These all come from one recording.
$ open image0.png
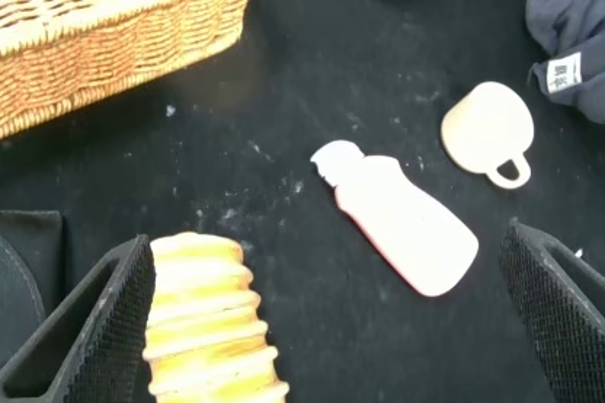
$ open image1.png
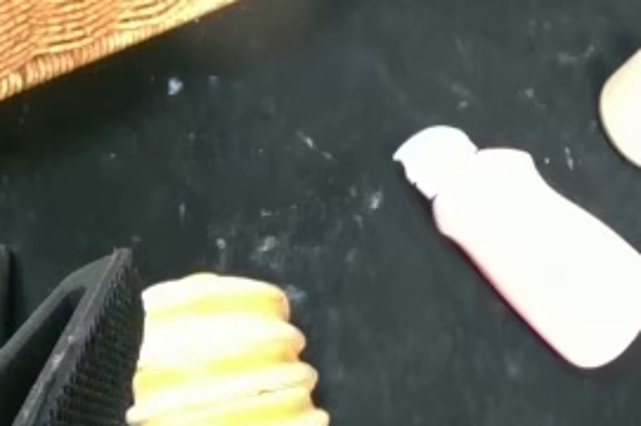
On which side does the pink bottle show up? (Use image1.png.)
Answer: right
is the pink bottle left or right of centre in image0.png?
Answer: right
